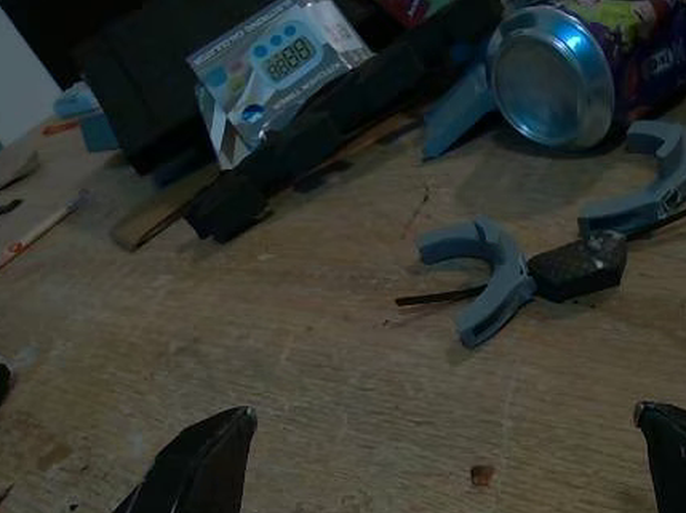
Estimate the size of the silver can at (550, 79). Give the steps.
Real span ≈ 5.2 cm
Endpoints: (550, 5), (550, 146)
Apparent span = 146 - 5 = 141 px
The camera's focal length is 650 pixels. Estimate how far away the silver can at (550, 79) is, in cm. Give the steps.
Distance from the camera = focal length * real span / apparent span = 650 * 5.2 / 141 = 24.0 cm
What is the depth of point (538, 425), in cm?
17.2
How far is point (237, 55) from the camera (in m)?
0.363
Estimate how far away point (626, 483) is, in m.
0.149
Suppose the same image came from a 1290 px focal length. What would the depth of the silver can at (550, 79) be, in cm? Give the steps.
Distance from the camera = focal length * real span / apparent span = 1290 * 5.2 / 141 = 47.6 cm
